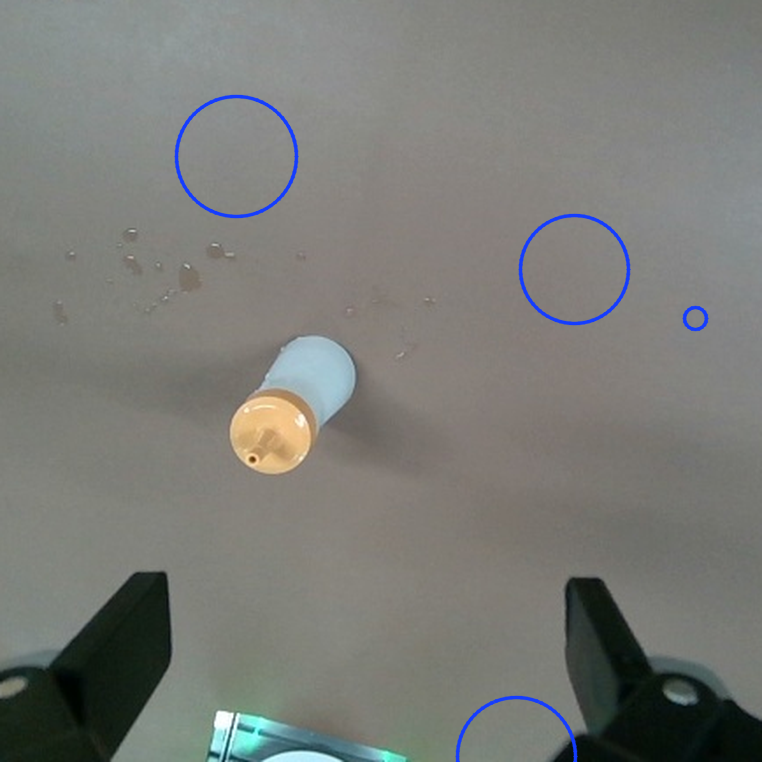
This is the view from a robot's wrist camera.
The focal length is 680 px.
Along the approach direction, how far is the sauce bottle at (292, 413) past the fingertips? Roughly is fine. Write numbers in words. Two hundred seventy millimetres
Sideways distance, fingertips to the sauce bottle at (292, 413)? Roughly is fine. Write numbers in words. Sixty-seven millimetres left
